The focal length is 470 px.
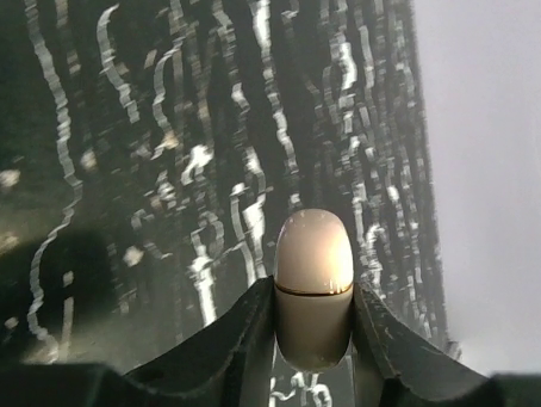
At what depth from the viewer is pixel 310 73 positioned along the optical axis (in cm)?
30.9

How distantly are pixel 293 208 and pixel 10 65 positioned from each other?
165 millimetres

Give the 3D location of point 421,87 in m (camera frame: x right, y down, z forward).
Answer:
(0.196, -0.150, 0.596)

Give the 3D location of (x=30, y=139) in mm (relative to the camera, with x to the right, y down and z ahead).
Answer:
(-69, -18, 143)

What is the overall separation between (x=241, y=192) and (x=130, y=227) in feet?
0.232

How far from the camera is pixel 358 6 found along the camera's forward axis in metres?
0.403

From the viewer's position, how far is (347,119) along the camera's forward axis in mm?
360

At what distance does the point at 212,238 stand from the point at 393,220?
0.274 metres

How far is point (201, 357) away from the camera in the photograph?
0.084 meters

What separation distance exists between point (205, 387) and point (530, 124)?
0.649 metres

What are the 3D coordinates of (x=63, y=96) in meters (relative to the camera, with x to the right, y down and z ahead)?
(-0.064, -0.033, 0.153)

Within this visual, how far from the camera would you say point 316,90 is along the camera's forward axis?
31.6cm

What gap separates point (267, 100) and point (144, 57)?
0.088 meters

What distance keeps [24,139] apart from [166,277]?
7.0cm

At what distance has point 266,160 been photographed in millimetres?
252

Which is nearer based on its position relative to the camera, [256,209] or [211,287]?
[211,287]

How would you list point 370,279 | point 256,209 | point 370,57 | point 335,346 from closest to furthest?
1. point 335,346
2. point 256,209
3. point 370,279
4. point 370,57

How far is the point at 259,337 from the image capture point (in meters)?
0.101

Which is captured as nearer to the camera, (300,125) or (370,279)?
(300,125)

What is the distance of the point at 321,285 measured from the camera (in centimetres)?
12.1

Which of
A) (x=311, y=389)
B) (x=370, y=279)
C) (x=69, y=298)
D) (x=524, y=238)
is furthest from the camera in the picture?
(x=524, y=238)

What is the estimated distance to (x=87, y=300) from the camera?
0.501ft

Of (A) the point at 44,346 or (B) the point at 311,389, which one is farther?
(B) the point at 311,389
